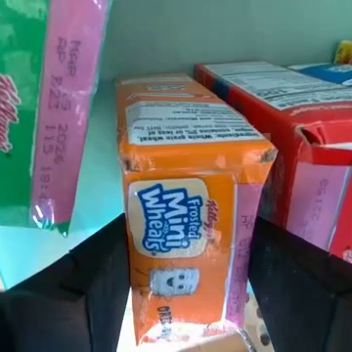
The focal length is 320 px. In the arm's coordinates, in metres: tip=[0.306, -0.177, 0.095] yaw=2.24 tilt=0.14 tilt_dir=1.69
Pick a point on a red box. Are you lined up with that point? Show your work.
Red box: at (339, 156)
Going straight down, the gripper lands at: (192, 227)
Gap right in the picture ≈ 0.033 m
Gap up in the picture ≈ 0.032 m
Picture right, in the arm's axes = (cos(yaw), sin(yaw)) = (cos(2.24), sin(2.24)) = (-0.620, 0.784)
Picture up, in the arm's axes = (-sin(yaw), cos(yaw)) = (-0.784, -0.620)
Move = gap right * picture right + gap up * picture up = 0.033 * (-0.620, 0.784) + 0.032 * (-0.784, -0.620) = (-0.046, 0.006) m
New position = tip + move = (0.306, -0.177) + (-0.046, 0.006) = (0.260, -0.171) m
Length of the move = sqrt((-0.046)^2 + 0.006^2) = 0.046 m
Lined up (within 0.02 m)? 0.046 >= 0.02, so no
